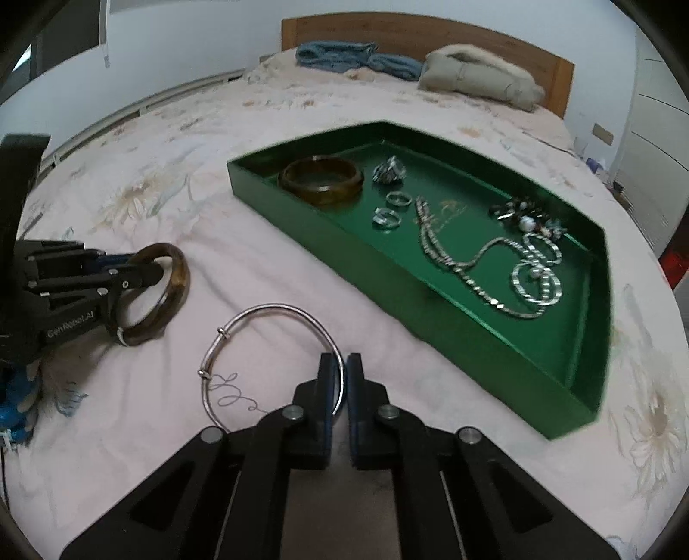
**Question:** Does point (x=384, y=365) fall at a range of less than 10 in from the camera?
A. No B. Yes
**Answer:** B.

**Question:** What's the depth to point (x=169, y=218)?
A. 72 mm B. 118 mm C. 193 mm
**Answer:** C.

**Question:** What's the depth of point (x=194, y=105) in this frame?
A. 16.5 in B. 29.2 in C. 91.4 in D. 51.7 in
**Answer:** B.

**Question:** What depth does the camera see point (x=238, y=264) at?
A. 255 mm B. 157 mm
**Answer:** B.

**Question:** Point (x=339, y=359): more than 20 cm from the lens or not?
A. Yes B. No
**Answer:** B.

